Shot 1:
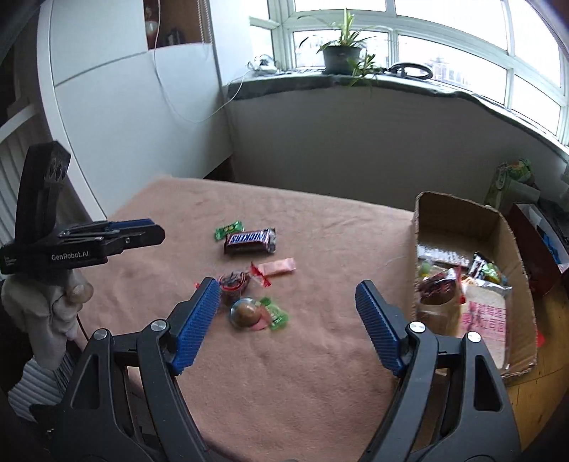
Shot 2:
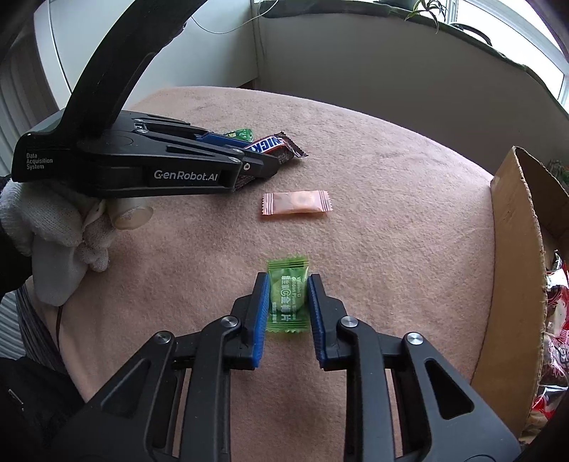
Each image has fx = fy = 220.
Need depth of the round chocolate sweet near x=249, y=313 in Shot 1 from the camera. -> Roughly 0.226 meters from the viewpoint.
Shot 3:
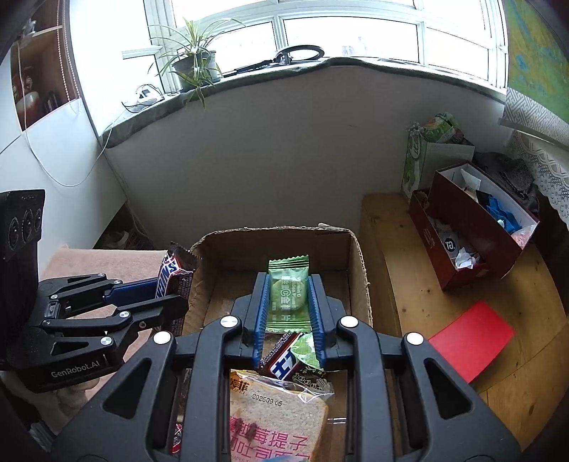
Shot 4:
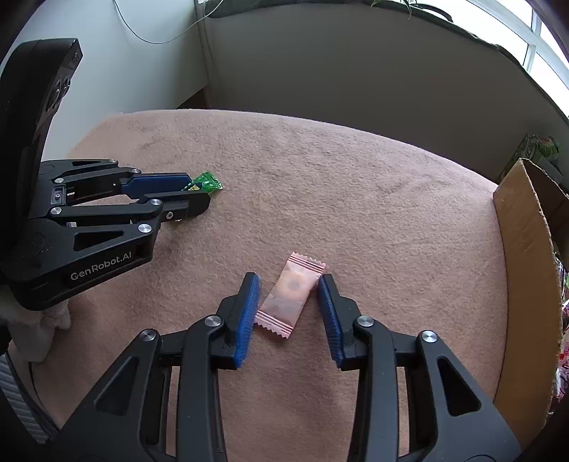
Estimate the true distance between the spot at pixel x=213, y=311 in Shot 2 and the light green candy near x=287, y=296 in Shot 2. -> It comes to 0.045 meters.
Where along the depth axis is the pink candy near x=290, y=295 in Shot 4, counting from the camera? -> Around 0.116 meters.
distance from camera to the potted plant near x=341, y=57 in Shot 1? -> I'd say 0.563 meters.
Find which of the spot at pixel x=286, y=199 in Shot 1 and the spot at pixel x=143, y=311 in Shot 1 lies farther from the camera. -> The spot at pixel x=286, y=199 in Shot 1 is farther.
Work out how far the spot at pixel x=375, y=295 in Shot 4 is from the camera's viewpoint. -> 0.119 meters or so.
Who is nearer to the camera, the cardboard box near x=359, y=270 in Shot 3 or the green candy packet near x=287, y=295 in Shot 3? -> Pretty sure it's the green candy packet.
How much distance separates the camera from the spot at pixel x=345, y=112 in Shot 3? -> 0.543 meters, roughly.
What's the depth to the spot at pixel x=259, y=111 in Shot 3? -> Roughly 0.553 meters from the viewpoint.
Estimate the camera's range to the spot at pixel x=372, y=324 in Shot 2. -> 0.109 meters or so.
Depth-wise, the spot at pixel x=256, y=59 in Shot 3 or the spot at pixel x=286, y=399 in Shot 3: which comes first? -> I'd say the spot at pixel x=286, y=399 in Shot 3.
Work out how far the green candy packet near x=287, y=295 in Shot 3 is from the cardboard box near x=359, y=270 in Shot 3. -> approx 0.084 meters
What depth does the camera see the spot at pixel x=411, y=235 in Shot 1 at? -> Roughly 0.293 meters from the viewpoint.
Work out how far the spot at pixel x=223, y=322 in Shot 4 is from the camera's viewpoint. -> Somewhere near 0.075 meters.
